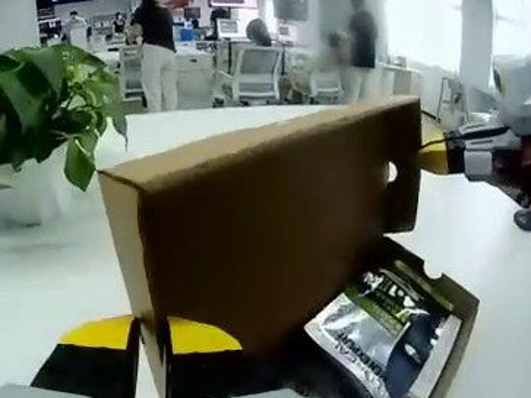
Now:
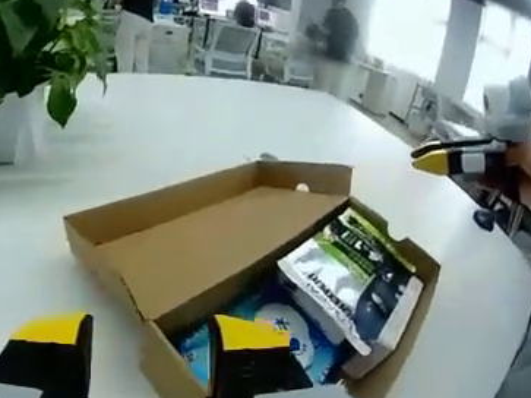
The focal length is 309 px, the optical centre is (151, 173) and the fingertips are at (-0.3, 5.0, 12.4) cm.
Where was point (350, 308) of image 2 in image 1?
[380, 365]
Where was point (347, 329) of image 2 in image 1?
[375, 389]
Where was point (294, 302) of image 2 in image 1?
[326, 358]
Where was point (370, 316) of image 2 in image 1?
[402, 370]
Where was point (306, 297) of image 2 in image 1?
[335, 360]
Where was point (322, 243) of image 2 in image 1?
[353, 296]
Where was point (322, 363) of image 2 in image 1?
out of view
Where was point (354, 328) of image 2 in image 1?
[383, 386]
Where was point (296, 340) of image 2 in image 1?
out of view
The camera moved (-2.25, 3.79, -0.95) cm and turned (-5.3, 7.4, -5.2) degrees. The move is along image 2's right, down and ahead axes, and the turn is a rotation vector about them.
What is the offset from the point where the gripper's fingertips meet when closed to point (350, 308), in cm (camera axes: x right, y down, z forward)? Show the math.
In image 1: (380, 365)
Lens distortion: too large to triangulate
Depth ≈ 20.6 cm
Right of the camera ≈ 17.1 cm
Down from the camera ≈ 11.6 cm
Offset = (right, down, depth) − fingertips = (17.1, 11.6, 20.6) − (-0.3, 5.0, 12.4) = (17.4, 6.6, 8.2) cm
Between the fingers? no
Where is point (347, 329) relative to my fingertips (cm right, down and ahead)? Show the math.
In image 1: (375, 389)
Lens distortion: too large to triangulate
Depth ≈ 18.9 cm
Right of the camera ≈ 15.8 cm
Down from the camera ≈ 12.6 cm
Offset = (right, down, depth) − fingertips = (15.8, 12.6, 18.9) − (-0.3, 5.0, 12.4) = (16.1, 7.6, 6.5) cm
Between the fingers? no
